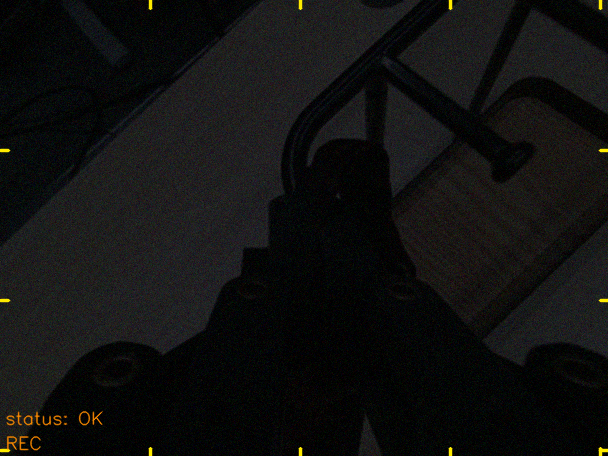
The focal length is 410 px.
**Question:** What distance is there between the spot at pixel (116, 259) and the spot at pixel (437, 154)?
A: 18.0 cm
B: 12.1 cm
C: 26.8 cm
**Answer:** C

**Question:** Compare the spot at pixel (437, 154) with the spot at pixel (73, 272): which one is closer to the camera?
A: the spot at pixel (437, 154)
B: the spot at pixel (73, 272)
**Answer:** A

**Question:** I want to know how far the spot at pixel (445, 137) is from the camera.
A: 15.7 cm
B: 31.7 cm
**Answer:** B

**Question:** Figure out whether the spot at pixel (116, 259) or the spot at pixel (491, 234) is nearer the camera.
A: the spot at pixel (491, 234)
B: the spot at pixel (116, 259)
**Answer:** A

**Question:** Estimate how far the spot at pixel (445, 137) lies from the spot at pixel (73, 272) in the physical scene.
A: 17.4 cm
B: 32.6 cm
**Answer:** B

